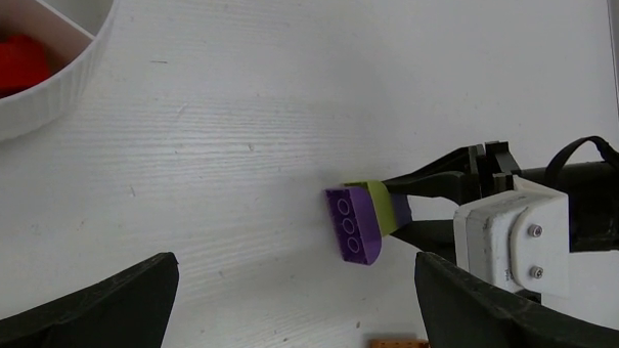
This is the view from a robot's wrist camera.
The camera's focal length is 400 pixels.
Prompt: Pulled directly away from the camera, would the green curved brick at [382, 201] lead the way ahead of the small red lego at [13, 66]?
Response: Yes

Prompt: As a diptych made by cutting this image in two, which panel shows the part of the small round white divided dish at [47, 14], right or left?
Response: Left

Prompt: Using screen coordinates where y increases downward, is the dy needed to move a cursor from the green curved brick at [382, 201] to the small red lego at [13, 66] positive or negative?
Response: Negative

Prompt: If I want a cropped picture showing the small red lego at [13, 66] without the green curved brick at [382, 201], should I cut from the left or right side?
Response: Right

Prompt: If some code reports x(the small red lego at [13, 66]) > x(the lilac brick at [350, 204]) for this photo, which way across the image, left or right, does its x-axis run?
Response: Left

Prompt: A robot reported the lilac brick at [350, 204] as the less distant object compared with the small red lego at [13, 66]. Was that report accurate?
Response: No

